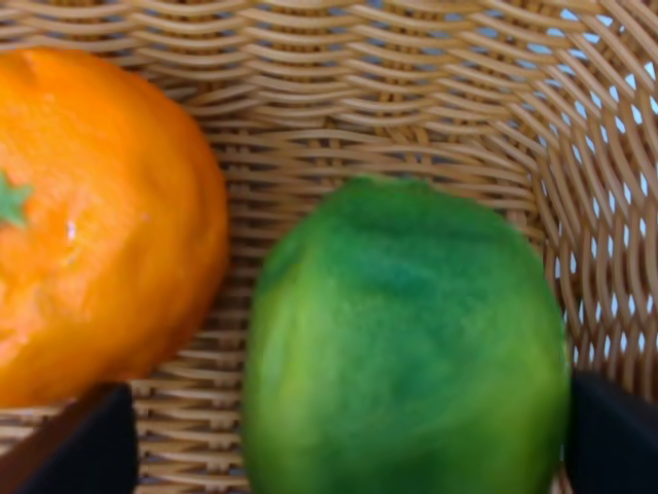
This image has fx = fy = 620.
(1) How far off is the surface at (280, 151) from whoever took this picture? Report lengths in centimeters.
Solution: Close to 18.6 cm.
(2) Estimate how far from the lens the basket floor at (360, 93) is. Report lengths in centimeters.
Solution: 18.2 cm, roughly.
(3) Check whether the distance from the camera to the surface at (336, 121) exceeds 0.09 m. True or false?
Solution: True
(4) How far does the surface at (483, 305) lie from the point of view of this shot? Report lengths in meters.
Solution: It's 0.109 m away.
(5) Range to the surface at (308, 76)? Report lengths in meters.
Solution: Approximately 0.178 m.
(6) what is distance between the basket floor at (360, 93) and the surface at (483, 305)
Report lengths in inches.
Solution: Best guess: 3.7 in.
